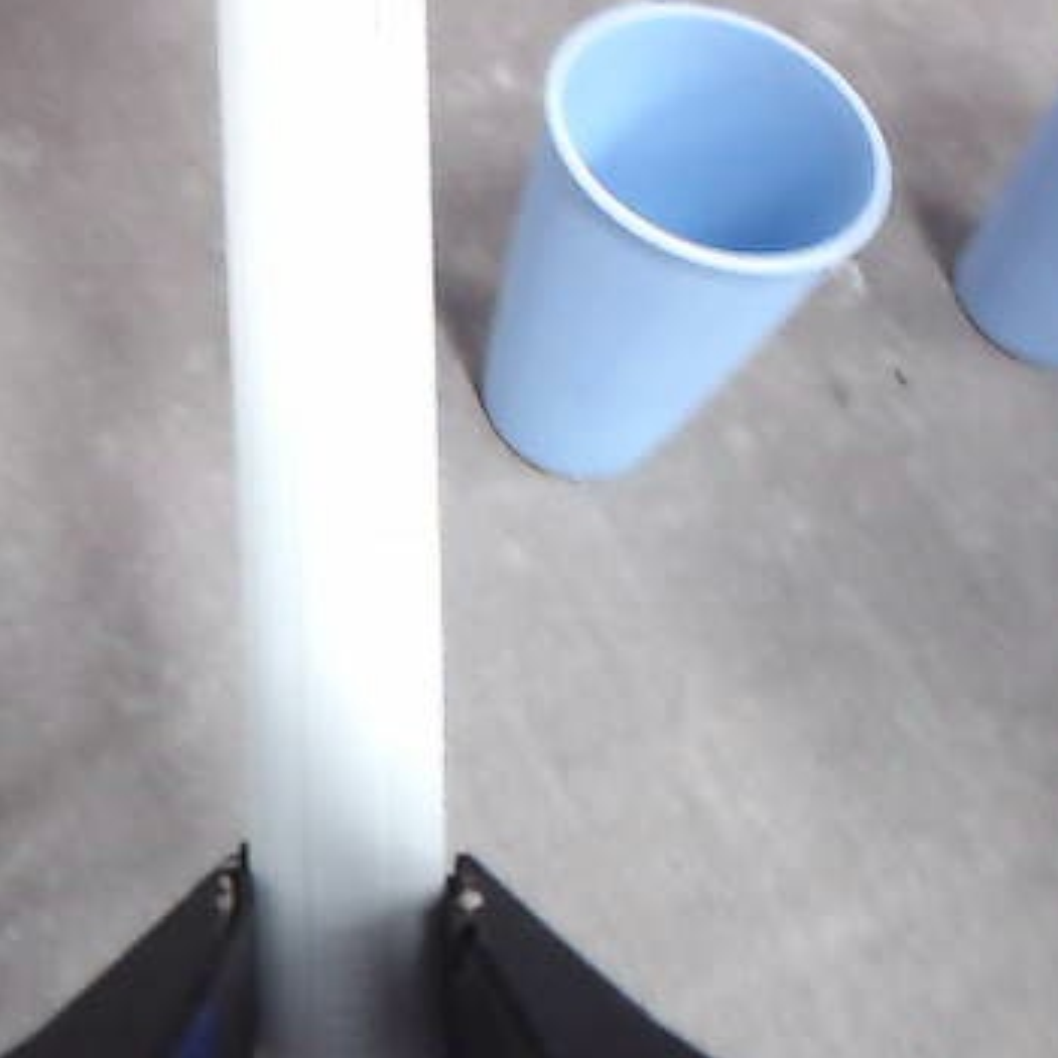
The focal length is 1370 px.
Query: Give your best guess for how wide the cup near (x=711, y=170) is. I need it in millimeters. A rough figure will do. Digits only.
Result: 74
